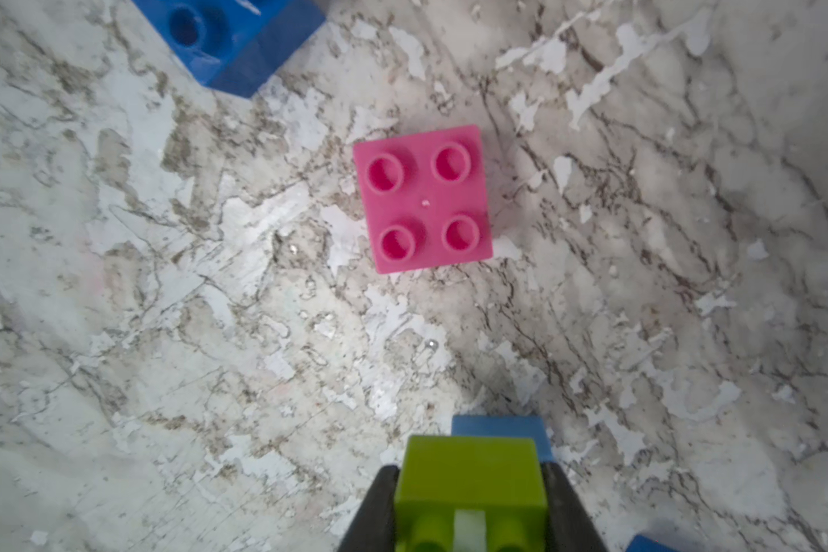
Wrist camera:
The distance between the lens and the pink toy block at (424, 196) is 96 mm.
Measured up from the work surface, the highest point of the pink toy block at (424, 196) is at 25 mm.
